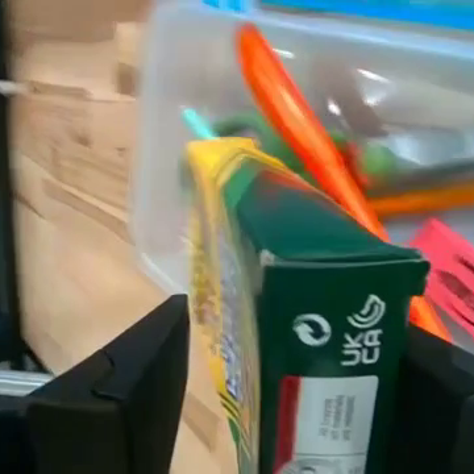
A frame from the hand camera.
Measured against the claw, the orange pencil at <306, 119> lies right.
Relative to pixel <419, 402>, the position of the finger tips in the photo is higher.
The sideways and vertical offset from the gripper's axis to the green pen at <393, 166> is 5 cm right and 3 cm up.
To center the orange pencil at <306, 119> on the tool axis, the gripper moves 2 cm right and 4 cm up.
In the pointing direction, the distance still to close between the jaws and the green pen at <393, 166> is 5 cm.
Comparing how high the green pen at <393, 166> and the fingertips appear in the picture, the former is higher.
